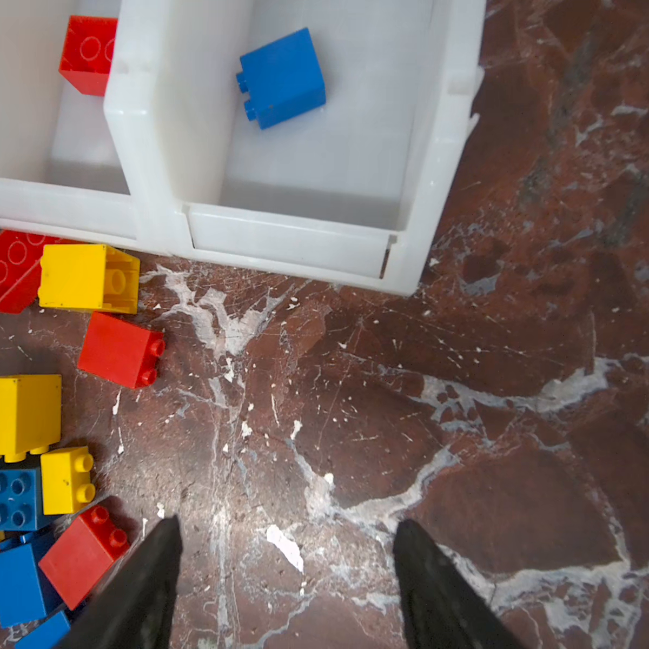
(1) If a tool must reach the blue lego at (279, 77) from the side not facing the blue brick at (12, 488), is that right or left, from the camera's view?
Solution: right
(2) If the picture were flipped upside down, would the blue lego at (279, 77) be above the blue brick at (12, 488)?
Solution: no
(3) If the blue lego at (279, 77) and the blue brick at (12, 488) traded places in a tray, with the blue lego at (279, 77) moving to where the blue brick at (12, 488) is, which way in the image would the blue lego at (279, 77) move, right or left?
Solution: left
